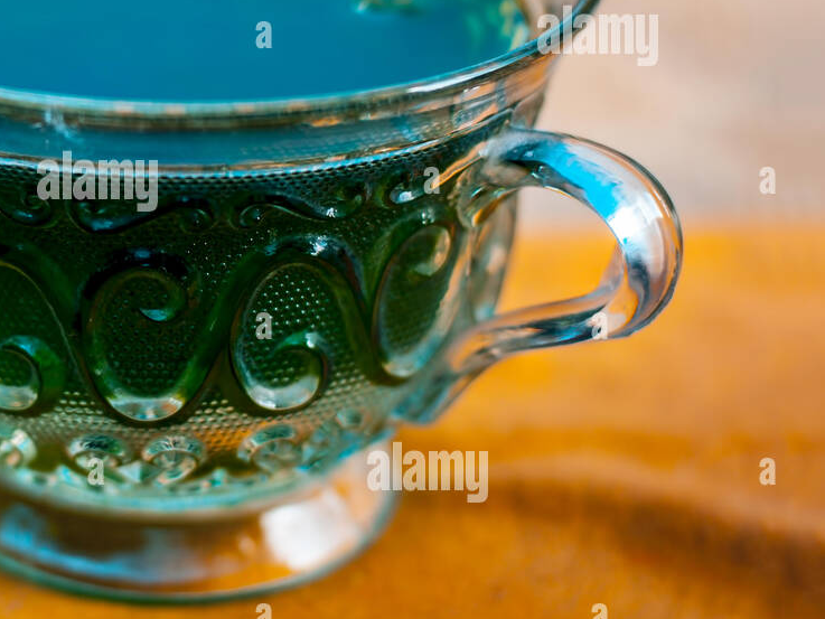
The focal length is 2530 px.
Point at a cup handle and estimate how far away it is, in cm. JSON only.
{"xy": [611, 204], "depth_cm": 27.4}
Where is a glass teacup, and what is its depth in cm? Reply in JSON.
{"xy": [233, 256], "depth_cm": 27.2}
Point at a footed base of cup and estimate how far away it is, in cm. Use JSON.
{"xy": [161, 542], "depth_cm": 30.8}
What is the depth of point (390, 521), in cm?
31.7
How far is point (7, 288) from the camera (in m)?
0.28
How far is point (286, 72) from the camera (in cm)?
29.2
